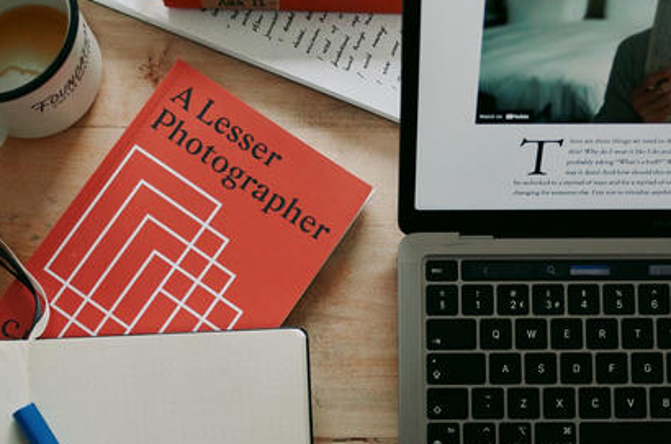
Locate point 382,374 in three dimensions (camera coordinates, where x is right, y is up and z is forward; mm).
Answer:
(31, -102, 695)

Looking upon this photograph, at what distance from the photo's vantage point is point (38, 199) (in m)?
0.72

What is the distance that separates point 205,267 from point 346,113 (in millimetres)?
143

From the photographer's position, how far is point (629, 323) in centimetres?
65

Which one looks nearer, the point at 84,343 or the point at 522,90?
the point at 522,90

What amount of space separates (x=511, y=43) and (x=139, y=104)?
29cm

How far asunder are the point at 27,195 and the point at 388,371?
0.27 meters

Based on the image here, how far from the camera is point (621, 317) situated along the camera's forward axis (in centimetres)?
65

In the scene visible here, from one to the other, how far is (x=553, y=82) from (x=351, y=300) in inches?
8.4

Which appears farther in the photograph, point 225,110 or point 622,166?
point 225,110

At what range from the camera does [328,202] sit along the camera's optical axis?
70 cm

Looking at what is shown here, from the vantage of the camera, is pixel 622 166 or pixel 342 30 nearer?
pixel 622 166

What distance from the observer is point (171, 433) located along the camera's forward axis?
0.67 m

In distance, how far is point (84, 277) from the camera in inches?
27.8

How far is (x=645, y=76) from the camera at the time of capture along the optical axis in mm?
560

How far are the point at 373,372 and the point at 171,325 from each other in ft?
0.46

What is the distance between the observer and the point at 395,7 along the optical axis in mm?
714

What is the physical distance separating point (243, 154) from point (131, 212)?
0.08 metres

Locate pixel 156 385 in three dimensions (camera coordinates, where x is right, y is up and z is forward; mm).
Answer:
(-115, -106, 671)

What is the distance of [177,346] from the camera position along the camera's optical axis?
0.67 metres

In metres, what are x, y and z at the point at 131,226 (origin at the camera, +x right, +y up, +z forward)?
(-0.14, 0.00, 0.71)
